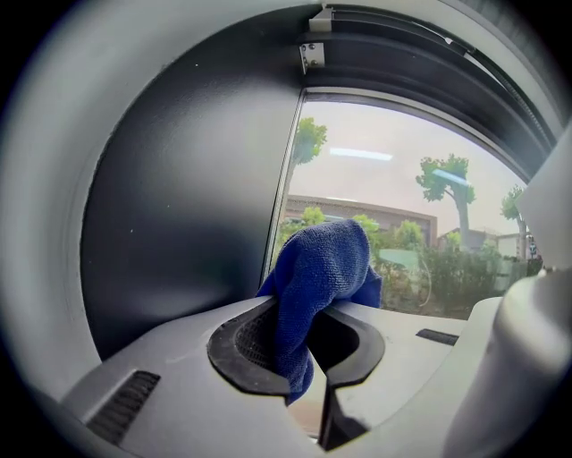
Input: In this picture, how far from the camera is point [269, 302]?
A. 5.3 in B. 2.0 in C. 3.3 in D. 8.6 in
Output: C
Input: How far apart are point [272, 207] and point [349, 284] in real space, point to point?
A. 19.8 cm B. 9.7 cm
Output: B
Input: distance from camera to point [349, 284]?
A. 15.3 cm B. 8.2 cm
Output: B
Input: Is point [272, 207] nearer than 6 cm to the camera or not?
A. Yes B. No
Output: B
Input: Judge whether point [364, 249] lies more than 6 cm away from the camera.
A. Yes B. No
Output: A
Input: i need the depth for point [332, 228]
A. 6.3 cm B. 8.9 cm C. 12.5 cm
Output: B
